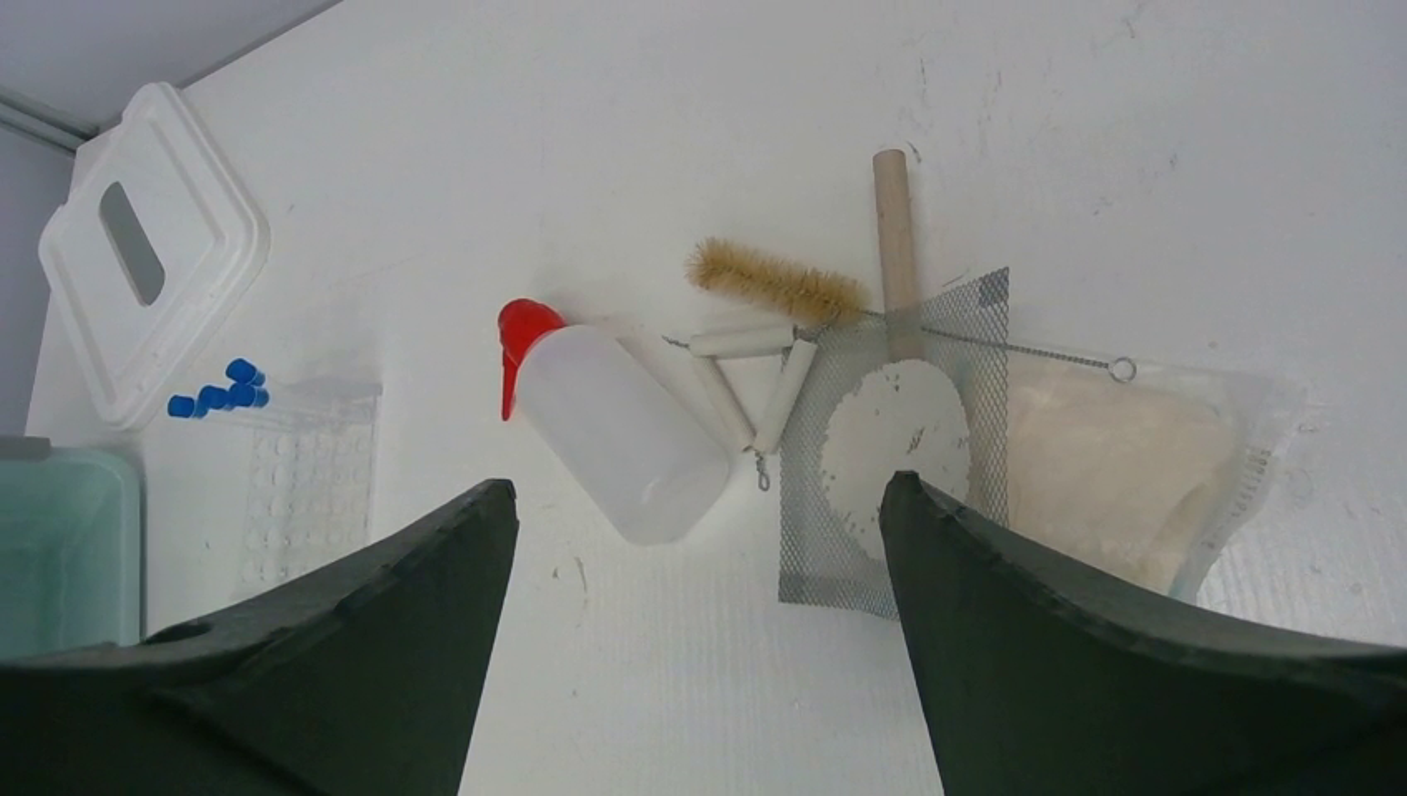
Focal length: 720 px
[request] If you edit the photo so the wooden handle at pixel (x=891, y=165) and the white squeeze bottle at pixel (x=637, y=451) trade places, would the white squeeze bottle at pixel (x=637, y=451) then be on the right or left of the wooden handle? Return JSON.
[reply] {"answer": "right"}
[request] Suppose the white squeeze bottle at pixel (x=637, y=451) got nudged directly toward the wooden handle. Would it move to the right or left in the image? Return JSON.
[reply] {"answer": "right"}
